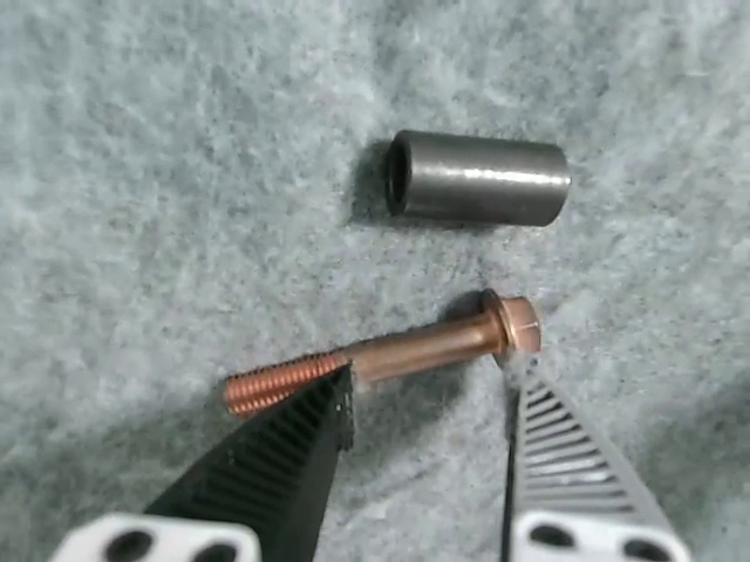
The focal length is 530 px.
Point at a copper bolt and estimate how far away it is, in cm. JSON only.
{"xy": [399, 349], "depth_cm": 11.8}
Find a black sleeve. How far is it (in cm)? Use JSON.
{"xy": [477, 178], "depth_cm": 9.8}
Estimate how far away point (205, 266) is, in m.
0.101
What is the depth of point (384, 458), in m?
0.134
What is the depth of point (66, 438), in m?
0.109
